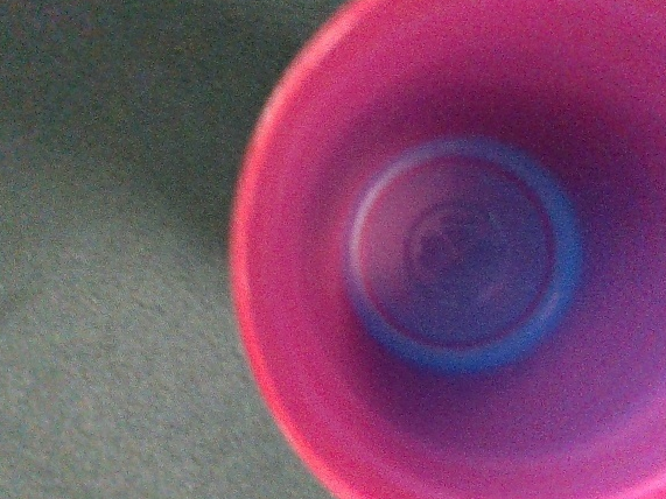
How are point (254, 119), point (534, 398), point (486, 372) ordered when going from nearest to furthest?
point (534, 398), point (486, 372), point (254, 119)

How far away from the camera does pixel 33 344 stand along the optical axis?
0.201 meters

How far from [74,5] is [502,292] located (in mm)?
140

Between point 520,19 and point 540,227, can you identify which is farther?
point 540,227

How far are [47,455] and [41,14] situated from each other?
0.123m

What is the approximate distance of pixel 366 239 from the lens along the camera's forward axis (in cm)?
17.1

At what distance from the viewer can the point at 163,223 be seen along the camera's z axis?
0.199 meters

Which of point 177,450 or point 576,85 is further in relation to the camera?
point 177,450

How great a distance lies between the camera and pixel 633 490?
102 millimetres

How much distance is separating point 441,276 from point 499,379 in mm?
31

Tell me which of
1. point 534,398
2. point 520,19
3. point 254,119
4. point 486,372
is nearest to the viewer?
point 520,19

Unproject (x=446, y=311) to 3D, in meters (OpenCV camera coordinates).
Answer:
(0.027, 0.015, 0.171)

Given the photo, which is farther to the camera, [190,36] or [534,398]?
[190,36]

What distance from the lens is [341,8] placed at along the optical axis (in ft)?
0.651

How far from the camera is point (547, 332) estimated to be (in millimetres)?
157

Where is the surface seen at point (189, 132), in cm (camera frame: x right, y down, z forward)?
(-4.0, -3.3, 19.9)

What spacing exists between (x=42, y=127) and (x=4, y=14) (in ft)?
0.109

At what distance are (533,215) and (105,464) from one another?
134 millimetres

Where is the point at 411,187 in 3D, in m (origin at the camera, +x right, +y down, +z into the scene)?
(0.019, -0.015, 0.170)

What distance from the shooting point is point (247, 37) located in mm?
199

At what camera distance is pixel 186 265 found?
0.654 ft

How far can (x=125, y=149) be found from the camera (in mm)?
200

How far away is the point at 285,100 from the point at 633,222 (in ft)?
0.278
